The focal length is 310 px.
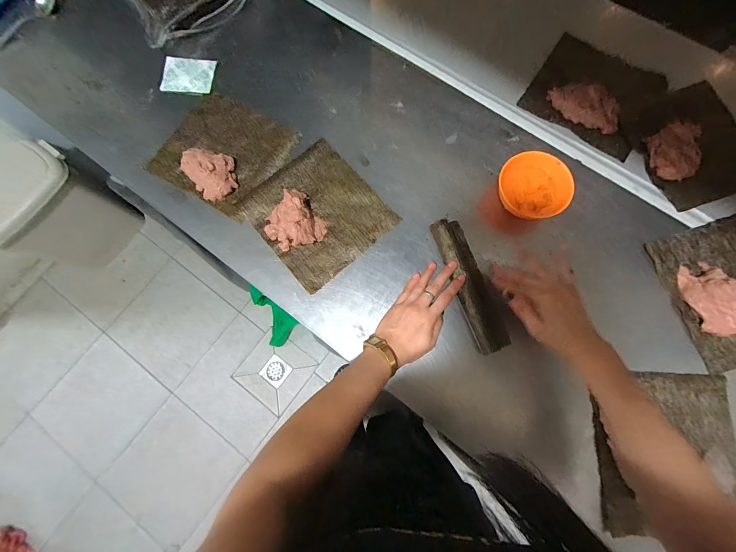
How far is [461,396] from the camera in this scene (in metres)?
0.443

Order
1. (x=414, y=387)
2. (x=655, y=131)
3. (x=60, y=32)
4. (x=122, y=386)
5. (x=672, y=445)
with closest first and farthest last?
1. (x=672, y=445)
2. (x=414, y=387)
3. (x=655, y=131)
4. (x=60, y=32)
5. (x=122, y=386)

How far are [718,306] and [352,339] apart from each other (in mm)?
512

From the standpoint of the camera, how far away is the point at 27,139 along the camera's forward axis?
92.2cm

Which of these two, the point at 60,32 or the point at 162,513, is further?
the point at 162,513

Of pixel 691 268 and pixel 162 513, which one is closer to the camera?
pixel 691 268

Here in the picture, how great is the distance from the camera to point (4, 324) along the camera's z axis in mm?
1184

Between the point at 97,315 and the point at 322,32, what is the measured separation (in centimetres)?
136.0

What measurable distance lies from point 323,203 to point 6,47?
0.626 m

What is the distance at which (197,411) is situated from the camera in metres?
1.201

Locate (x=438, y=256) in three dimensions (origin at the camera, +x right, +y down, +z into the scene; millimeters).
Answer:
(109, -30, 487)

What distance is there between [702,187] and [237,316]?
136.5 centimetres

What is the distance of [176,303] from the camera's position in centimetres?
131.4

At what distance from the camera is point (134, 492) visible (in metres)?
1.194

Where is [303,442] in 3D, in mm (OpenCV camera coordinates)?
(-56, 145, 274)

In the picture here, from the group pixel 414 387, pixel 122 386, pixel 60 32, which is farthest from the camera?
pixel 122 386

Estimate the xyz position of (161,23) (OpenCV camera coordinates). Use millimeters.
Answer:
(-361, -444, 552)

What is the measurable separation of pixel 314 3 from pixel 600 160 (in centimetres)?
59.5

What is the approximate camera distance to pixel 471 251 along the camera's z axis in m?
0.491

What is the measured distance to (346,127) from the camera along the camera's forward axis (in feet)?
1.772

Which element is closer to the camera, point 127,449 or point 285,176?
point 285,176

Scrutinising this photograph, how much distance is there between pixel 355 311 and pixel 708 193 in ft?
1.921

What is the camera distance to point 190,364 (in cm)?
124.6
